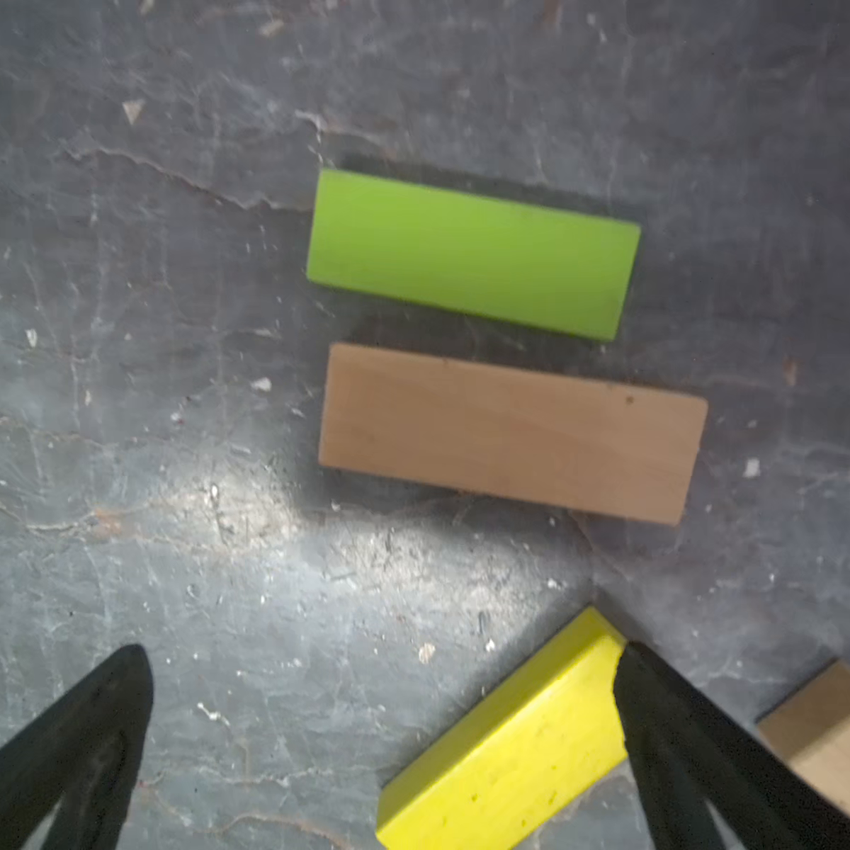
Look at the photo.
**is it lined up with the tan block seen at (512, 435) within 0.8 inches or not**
No.

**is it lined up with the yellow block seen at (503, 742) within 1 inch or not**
No.

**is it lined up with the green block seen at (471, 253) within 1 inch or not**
No.

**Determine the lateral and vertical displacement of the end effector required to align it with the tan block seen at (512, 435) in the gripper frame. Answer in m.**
In gripper coordinates, pointing the fingers straight at the tan block seen at (512, 435) calls for a shift of 0.031 meters to the right and 0.030 meters up.

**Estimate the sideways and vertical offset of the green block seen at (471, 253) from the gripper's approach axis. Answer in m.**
Move the gripper 0.020 meters to the right and 0.068 meters up.

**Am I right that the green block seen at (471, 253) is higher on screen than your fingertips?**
Yes.

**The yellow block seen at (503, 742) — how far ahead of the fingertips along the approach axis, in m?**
Close to 0.018 meters.

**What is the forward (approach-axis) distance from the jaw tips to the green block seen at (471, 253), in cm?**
Estimated 5.7 centimeters.

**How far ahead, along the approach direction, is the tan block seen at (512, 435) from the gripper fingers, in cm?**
Roughly 4.2 centimeters ahead of the tips.

